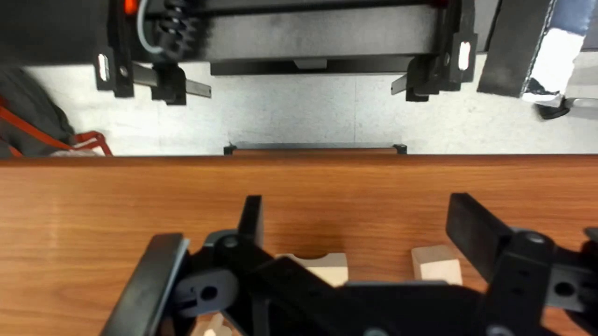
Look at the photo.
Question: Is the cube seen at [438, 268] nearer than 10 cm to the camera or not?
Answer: No.

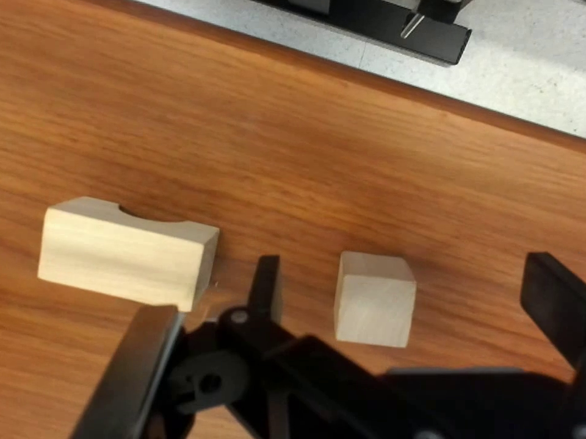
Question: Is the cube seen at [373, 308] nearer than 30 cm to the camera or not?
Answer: Yes.

